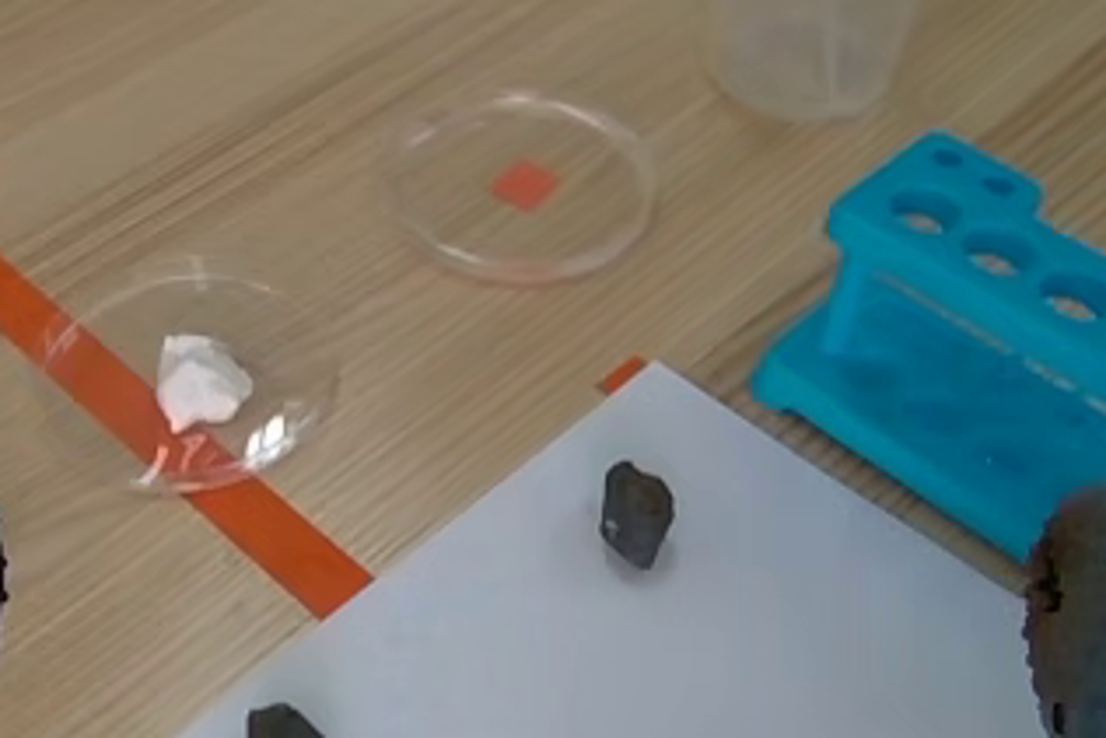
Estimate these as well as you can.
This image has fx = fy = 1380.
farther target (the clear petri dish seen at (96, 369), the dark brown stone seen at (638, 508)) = the clear petri dish
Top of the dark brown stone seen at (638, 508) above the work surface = 0.02 m
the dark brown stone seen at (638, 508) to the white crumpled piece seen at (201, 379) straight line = 0.13 m
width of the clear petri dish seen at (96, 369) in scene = 0.09 m
